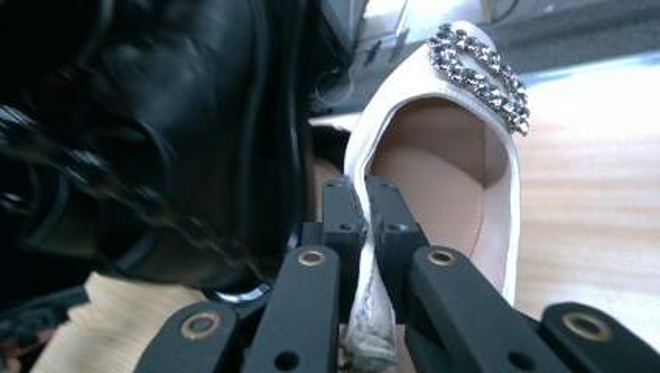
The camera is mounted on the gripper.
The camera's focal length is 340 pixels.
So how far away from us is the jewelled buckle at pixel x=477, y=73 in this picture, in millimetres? 120 millimetres.
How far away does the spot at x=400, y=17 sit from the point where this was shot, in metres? 1.718 metres.
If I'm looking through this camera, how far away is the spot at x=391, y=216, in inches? 3.5 inches.
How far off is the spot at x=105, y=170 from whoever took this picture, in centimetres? 14.1 centimetres.
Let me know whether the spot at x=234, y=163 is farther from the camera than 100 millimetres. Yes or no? Yes.
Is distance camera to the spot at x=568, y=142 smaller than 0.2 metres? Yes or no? No.
